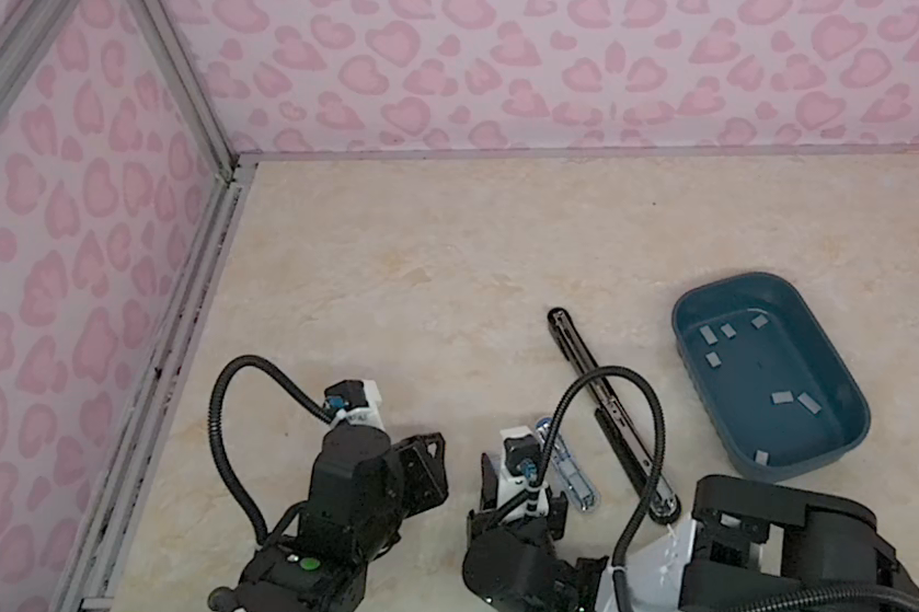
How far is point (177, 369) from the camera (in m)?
1.031
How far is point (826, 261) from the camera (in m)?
1.109
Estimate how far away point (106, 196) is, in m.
0.996
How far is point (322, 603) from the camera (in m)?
0.615
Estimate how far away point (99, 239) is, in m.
0.978
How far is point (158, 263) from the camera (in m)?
1.107
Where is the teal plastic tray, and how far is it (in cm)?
(750, 326), 103.1 cm
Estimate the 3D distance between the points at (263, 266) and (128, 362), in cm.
20.0
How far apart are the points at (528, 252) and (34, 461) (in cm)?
60.7
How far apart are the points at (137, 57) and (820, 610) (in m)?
1.011
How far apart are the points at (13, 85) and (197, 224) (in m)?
0.462
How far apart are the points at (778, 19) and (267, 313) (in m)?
0.775
